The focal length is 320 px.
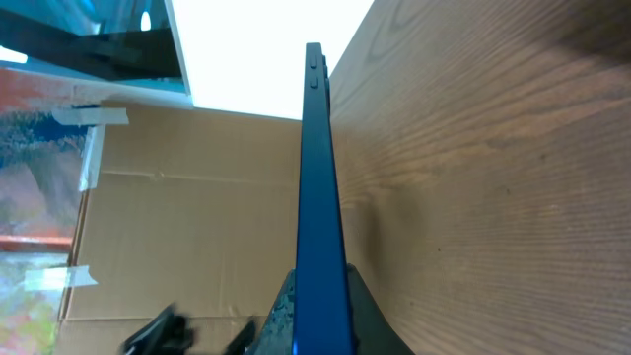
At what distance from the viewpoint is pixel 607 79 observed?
192mm

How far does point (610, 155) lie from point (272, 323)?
0.738 feet

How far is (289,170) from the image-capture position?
0.993 m

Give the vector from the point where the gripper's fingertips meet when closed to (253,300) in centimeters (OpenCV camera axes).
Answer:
(-15.5, 29.4, 75.1)

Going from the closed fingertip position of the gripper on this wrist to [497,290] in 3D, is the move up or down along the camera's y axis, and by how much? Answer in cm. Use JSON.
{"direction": "down", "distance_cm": 5.7}

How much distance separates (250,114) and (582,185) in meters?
0.897

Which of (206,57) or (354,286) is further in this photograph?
(206,57)

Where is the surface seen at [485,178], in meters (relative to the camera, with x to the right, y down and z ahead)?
(0.151, 0.003, 0.278)

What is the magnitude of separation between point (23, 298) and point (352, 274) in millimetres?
969

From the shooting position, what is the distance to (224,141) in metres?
0.949

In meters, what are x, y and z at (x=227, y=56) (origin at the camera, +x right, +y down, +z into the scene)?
(-0.193, -0.271, 0.724)

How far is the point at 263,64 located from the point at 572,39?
629mm

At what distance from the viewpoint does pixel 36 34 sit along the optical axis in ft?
2.445

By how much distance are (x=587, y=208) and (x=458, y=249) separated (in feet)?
0.397

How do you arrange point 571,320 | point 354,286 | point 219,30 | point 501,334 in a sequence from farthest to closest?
point 219,30 > point 501,334 > point 571,320 > point 354,286

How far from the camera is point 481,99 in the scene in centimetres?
29.2

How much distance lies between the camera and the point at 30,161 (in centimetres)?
79.6

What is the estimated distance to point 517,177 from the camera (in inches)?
9.73

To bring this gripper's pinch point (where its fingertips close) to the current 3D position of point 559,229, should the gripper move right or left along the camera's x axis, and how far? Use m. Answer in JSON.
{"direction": "right", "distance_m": 0.165}

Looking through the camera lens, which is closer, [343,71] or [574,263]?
[574,263]

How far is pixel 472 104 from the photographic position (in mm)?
303

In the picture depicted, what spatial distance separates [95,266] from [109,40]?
0.549 metres

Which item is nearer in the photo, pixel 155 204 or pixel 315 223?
pixel 315 223

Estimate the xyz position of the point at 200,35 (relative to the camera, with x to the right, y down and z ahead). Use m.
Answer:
(-0.231, -0.292, 0.658)

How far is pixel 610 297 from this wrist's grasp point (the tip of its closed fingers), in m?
0.194

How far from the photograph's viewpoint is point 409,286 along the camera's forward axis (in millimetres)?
375

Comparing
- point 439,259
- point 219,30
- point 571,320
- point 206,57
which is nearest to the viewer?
point 571,320
